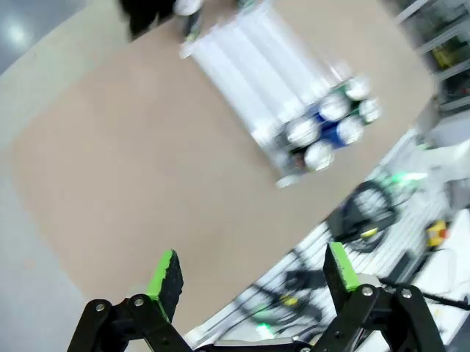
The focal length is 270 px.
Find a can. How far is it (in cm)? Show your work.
Position in the image: (319, 157)
Opposite edges: (319, 141), (319, 170)
Size in the image = 170 - 141 = 29 px
Real size ≈ 5.3 cm
Depth = focal length * real size / size in the image = 270 * 5.3 / 29 = 49.3 cm
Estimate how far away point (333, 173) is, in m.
0.605
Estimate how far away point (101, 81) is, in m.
0.508
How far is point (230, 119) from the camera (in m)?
0.559
